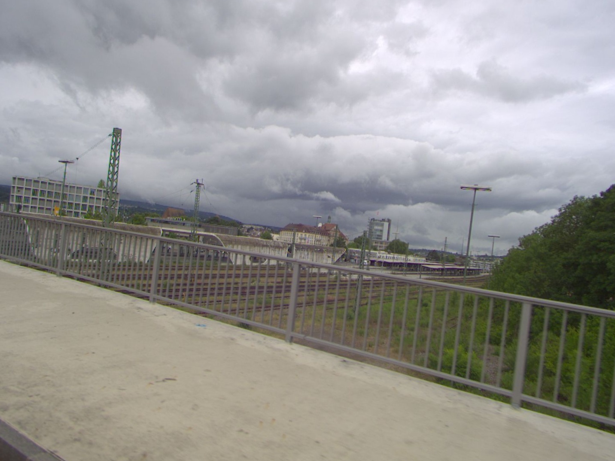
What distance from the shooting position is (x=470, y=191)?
2358cm

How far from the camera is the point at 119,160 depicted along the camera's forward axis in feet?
86.9

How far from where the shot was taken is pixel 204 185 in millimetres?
72819

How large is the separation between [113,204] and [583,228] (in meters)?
51.9

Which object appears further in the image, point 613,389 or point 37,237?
point 613,389

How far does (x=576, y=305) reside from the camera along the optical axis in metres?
47.9

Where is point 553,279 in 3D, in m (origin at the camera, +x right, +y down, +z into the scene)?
(28.63, 5.53, 50.01)

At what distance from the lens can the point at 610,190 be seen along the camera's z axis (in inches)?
1930

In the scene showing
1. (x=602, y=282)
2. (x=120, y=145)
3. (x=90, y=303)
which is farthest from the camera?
(x=602, y=282)

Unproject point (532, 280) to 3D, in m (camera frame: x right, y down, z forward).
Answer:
(25.20, 5.49, 48.15)

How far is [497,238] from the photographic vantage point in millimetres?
61518

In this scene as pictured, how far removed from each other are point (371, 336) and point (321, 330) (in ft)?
17.8

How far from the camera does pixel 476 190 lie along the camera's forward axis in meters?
23.4

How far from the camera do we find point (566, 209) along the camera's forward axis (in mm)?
59687

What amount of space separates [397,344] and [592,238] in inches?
868

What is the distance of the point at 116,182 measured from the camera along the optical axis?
87.1ft

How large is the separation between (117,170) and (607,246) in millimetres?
44304

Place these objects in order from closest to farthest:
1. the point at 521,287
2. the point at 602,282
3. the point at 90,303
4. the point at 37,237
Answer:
the point at 90,303, the point at 37,237, the point at 602,282, the point at 521,287

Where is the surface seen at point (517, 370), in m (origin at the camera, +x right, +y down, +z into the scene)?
(16.85, 10.81, 34.21)

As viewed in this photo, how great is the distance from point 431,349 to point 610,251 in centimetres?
2232

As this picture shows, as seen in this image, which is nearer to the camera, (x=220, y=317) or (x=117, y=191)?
(x=117, y=191)

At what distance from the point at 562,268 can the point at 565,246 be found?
1608cm

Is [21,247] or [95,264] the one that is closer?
[95,264]
